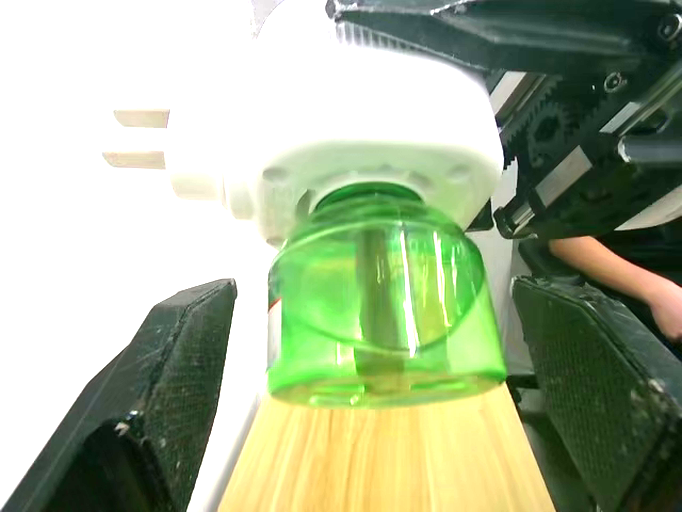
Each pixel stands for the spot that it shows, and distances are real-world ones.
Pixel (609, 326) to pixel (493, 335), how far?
1.9 centimeters
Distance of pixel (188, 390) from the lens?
7.1 centimeters
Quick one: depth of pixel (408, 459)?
40.3 centimeters
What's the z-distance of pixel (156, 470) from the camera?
6.0 centimeters
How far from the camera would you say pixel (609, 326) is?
7.1 centimeters
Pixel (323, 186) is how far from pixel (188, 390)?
4.7 centimeters
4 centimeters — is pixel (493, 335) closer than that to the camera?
No
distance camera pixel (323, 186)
8.8 centimeters
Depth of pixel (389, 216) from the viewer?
7.9 centimeters
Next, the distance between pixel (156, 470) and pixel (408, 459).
39.2 centimeters
